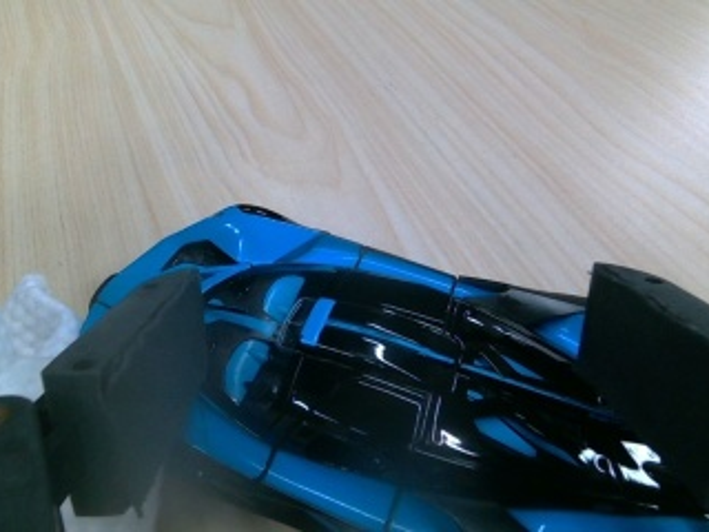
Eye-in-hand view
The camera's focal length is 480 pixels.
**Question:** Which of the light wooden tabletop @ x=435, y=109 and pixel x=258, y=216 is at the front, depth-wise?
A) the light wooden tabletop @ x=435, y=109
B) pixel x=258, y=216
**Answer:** B

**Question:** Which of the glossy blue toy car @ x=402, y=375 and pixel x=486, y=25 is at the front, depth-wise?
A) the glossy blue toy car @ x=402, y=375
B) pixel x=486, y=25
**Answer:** A

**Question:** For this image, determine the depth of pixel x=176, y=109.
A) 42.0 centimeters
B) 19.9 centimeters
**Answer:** B

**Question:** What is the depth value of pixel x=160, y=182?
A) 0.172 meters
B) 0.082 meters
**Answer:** A

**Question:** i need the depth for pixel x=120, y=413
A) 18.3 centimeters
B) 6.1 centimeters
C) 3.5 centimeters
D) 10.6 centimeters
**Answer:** B

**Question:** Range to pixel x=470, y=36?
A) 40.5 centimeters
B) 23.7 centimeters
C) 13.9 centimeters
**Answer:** B

